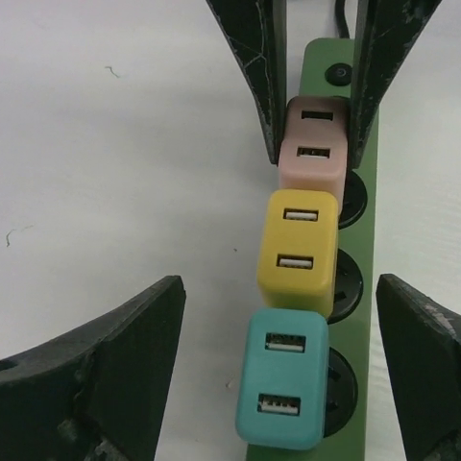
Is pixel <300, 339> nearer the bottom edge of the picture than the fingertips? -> yes
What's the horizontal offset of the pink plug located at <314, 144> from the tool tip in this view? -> right: 1.3 cm
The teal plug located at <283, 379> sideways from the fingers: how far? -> right: 0.1 cm
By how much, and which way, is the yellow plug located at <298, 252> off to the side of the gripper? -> right: 0.6 cm
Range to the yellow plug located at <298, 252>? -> 14.1 cm
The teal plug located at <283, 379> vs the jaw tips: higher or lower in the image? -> lower
